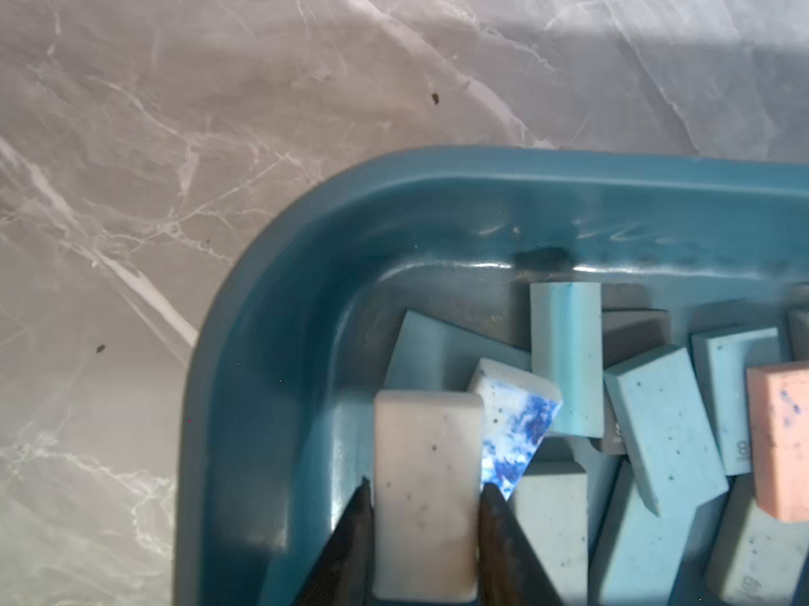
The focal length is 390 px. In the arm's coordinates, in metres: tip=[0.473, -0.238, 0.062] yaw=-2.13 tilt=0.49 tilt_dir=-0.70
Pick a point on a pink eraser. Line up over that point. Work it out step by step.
Pink eraser: pixel (796, 394)
Going straight down, the gripper lands at: (429, 505)
Offset right in the image ≈ 0.113 m
Offset up in the image ≈ 0.019 m
Image right, in the arm's axes = (cos(yaw), sin(yaw)) = (cos(-2.13), sin(-2.13)) = (-0.531, -0.848)
Image up, in the arm's axes = (-sin(yaw), cos(yaw)) = (0.848, -0.531)
Move = offset right × image right + offset up × image up = 0.113 × (-0.531, -0.848) + 0.019 × (0.848, -0.531) = (-0.044, -0.106) m
New position = tip + move = (0.473, -0.238) + (-0.044, -0.106) = (0.429, -0.344) m
Distance to move = √((-0.044)² + (-0.106)²) = 0.115 m
Lined up to begin with (within 0.02 m)? 0.115 ≥ 0.02, so no
